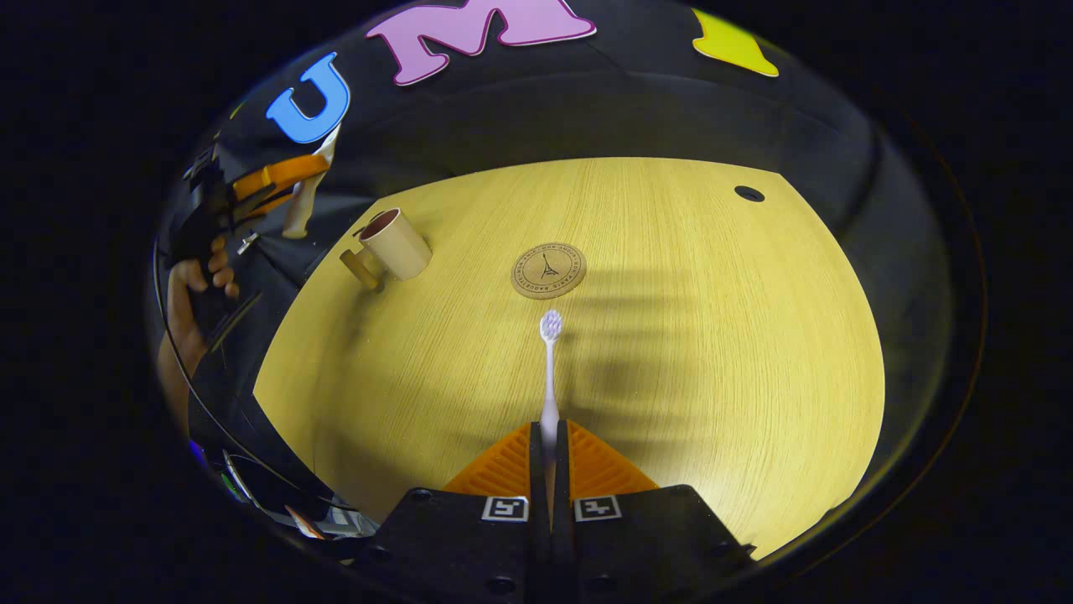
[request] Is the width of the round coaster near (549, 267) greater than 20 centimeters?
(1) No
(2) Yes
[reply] (1)
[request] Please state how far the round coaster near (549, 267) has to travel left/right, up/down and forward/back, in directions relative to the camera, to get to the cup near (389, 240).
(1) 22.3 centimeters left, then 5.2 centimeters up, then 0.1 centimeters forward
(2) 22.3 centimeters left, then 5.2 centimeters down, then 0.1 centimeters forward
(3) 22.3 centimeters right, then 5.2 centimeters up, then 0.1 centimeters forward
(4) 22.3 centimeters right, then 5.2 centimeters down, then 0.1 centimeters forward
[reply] (1)
